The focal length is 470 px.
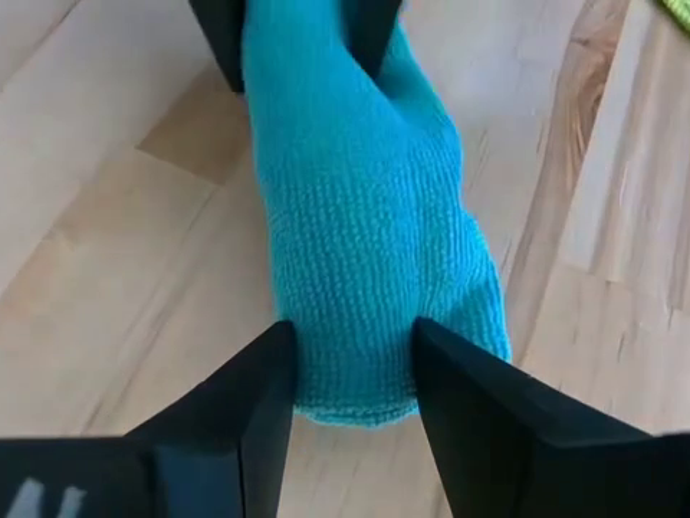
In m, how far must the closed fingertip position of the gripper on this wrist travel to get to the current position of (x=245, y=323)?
0.028

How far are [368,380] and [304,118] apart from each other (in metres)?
0.061

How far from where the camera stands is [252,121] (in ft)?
0.383

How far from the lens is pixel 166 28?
0.474 feet

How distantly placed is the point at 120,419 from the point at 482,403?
0.269 ft

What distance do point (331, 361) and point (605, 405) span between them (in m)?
0.069

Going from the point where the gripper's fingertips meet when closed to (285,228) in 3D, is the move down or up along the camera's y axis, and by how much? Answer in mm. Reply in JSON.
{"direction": "up", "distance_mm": 26}

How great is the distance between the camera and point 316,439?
0.354ft

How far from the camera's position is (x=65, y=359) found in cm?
10.9

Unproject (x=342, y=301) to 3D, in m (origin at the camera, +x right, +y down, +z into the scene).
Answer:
(-0.001, 0.009, 0.098)

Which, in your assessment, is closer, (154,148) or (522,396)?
(522,396)

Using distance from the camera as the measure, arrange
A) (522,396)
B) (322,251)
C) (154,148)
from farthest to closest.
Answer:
(154,148) > (322,251) > (522,396)

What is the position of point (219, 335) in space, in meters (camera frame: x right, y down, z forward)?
(-0.032, 0.019, 0.114)

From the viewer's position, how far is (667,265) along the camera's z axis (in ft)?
0.423

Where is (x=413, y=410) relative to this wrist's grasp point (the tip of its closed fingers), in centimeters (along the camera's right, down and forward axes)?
(1.4, 1.7, 0.1)

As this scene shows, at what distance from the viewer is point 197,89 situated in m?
0.138

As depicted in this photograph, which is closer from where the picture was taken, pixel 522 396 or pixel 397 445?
pixel 522 396

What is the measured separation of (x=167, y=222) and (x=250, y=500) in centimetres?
8.3

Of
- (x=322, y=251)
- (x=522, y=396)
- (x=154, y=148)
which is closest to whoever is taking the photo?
(x=522, y=396)

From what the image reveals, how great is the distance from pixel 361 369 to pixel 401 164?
0.156 ft

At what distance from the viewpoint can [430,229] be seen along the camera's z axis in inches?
4.26

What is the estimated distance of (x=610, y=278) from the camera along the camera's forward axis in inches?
4.98

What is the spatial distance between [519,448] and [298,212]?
63 millimetres

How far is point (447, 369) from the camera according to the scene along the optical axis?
85 millimetres

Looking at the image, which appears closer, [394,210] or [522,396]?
[522,396]

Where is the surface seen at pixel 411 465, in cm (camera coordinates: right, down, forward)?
(1.5, 4.7, 10.7)

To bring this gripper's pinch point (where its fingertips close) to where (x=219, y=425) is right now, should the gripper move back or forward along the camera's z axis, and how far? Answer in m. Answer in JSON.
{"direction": "back", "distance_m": 0.050}
